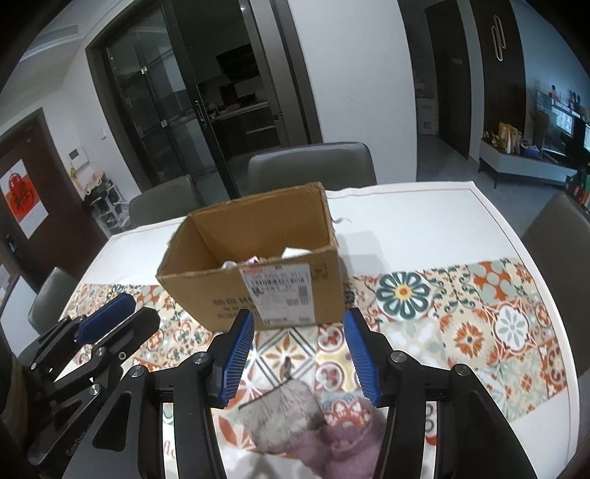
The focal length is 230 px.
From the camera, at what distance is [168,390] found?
0.064m

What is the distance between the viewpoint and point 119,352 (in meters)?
0.092

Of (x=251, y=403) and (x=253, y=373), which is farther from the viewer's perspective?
(x=253, y=373)

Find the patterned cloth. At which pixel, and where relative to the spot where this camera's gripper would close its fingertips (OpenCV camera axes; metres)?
[479,324], offset (0.269, 0.069, 0.117)

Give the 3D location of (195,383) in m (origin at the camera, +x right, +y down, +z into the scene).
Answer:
(-0.036, 0.045, 0.064)

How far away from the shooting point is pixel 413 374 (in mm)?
66

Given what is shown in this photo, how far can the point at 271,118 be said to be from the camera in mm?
2802

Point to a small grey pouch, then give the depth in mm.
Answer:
(284, 416), 222 mm

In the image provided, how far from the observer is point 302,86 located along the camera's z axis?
3.285ft

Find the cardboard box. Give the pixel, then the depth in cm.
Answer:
(258,265), 22.8 cm

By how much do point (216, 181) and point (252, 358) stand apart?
5.369ft

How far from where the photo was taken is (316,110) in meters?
1.097

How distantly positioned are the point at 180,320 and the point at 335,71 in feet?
4.243

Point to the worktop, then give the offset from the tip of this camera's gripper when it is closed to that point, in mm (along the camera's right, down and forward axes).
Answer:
(424, 236), offset (247, -71, 268)

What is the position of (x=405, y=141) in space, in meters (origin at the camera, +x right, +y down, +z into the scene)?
(0.649, -0.681, 1.142)

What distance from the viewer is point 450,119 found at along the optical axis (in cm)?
211.4

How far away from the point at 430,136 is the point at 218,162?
9.898 ft

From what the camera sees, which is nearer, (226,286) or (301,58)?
(226,286)

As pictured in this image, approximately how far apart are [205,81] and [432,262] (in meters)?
3.910

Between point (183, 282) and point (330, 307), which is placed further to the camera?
point (330, 307)

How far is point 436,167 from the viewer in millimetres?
1966
